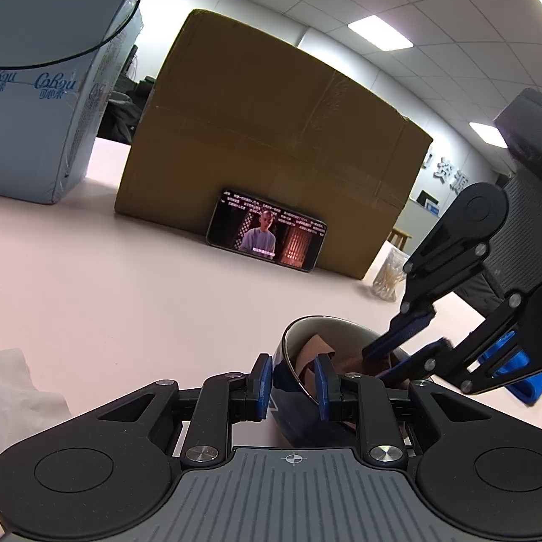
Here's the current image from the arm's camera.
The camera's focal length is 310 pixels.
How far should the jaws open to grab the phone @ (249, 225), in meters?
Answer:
It's about 0.083 m across.
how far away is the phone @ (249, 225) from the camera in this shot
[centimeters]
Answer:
Approximately 43.9 cm.
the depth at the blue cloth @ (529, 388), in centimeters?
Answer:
Around 41.3 cm.
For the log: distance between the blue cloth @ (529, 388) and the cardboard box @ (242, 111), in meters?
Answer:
Approximately 0.639 m.
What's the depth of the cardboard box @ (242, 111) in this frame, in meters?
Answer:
0.372 m or so.
